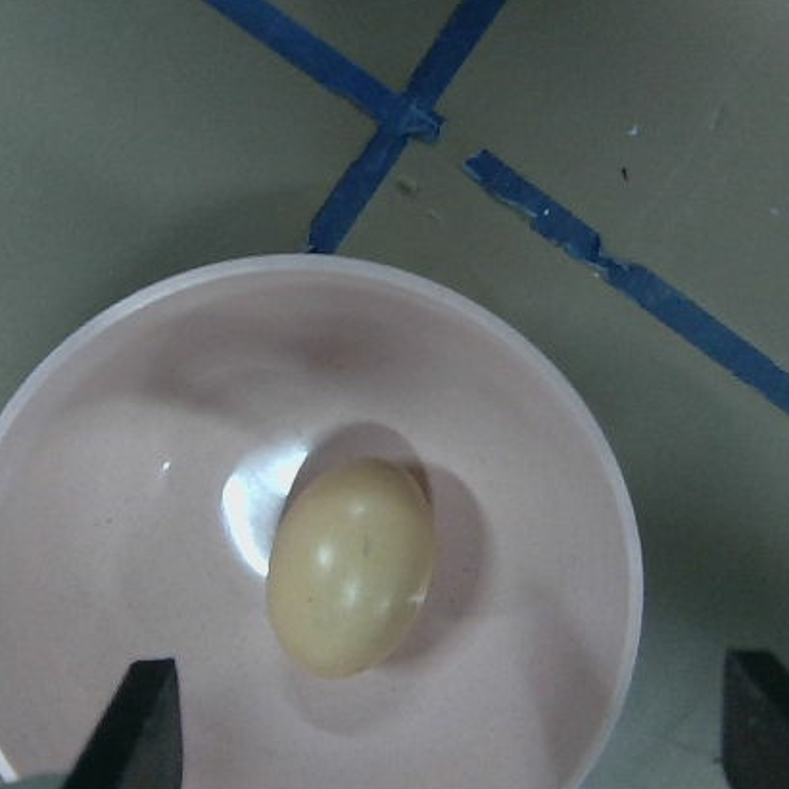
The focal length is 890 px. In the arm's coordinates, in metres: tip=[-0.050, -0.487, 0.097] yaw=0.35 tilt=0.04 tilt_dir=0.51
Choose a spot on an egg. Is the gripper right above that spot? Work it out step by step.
Egg: at (352, 563)
Spot straight below the gripper: (417, 568)
Offset right in the image ≈ -0.016 m
Offset up in the image ≈ 0.003 m
Image right, in the arm's axes = (cos(yaw), sin(yaw)) = (cos(0.35), sin(0.35)) = (0.939, 0.343)
Image up, in the arm's axes = (-sin(yaw), cos(yaw)) = (-0.343, 0.939)
Move = offset right × image right + offset up × image up = -0.016 × (0.939, 0.343) + 0.003 × (-0.343, 0.939) = (-0.016, -0.003) m
Target = tip + move = (-0.050, -0.487) + (-0.016, -0.003) = (-0.066, -0.490) m
Length of the move = √((-0.016)² + (-0.003)²) = 0.016 m
Lined up (within 0.02 m)? 0.016 < 0.02, so yes
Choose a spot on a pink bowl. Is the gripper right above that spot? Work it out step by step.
Pink bowl: at (133, 477)
Spot straight below the gripper: (417, 568)
Offset right in the image ≈ -0.074 m
Offset up in the image ≈ 0.019 m
Image right, in the arm's axes = (cos(yaw), sin(yaw)) = (cos(0.35), sin(0.35)) = (0.939, 0.343)
Image up, in the arm's axes = (-sin(yaw), cos(yaw)) = (-0.343, 0.939)
Move = offset right × image right + offset up × image up = -0.074 × (0.939, 0.343) + 0.019 × (-0.343, 0.939) = (-0.076, -0.008) m
Target = tip + move = (-0.050, -0.487) + (-0.076, -0.008) = (-0.126, -0.495) m
Length of the move = √((-0.076)² + (-0.008)²) = 0.076 m
Lined up (within 0.02 m)? 0.076 ≥ 0.02, so no
